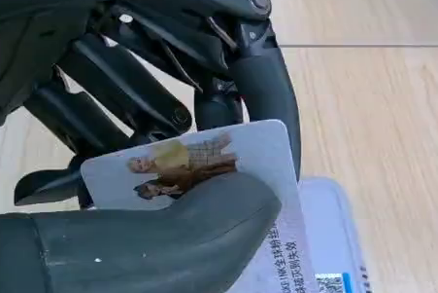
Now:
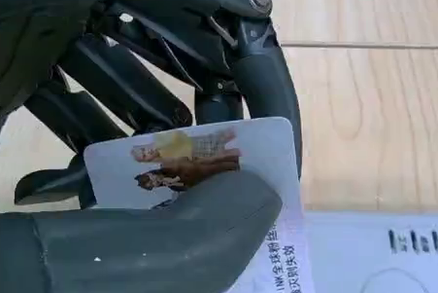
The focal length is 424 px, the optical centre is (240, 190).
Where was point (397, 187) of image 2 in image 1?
hidden
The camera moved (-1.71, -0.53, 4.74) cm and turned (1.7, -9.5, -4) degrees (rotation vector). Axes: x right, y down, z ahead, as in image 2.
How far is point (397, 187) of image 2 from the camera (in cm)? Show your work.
In image 1: hidden, so can't triangulate
Depth by eye ≈ 20.7 cm
